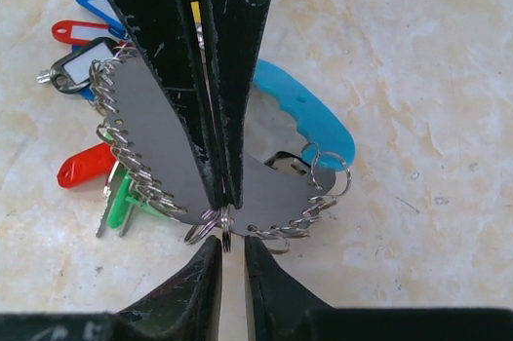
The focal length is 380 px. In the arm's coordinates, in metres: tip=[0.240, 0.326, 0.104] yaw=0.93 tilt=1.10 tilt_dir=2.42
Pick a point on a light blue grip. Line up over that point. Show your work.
Light blue grip: at (319, 126)
Where the gripper would land: (214, 256)
Error right in the picture: about 0.051 m
Error up in the picture: about 0.068 m
Picture right, in the arm's axes = (cos(yaw), sin(yaw)) = (cos(0.93), sin(0.93)) = (0.598, 0.802)
Picture up, in the arm's axes = (-sin(yaw), cos(yaw)) = (-0.802, 0.598)
Move = error right * picture right + error up * picture up = 0.051 * (0.598, 0.802) + 0.068 * (-0.802, 0.598) = (-0.024, 0.082) m
New position = tip + move = (0.240, 0.326) + (-0.024, 0.082) = (0.216, 0.408) m
Length of the move = sqrt((-0.024)^2 + 0.082^2) = 0.085 m
Lined up to begin with (within 0.02 m)? 0.085 >= 0.02, so no
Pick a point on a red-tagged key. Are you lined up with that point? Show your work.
Red-tagged key: at (85, 166)
Where the gripper would land: (214, 256)
Error right in the picture: about -0.078 m
Error up in the picture: about 0.051 m
Picture right, in the arm's axes = (cos(yaw), sin(yaw)) = (cos(0.93), sin(0.93)) = (0.598, 0.802)
Picture up, in the arm's axes = (-sin(yaw), cos(yaw)) = (-0.802, 0.598)
Move = error right * picture right + error up * picture up = -0.078 * (0.598, 0.802) + 0.051 * (-0.802, 0.598) = (-0.088, -0.032) m
New position = tip + move = (0.240, 0.326) + (-0.088, -0.032) = (0.152, 0.294) m
Length of the move = sqrt((-0.088)^2 + (-0.032)^2) = 0.094 m
Lined up (within 0.02 m)? 0.094 >= 0.02, so no
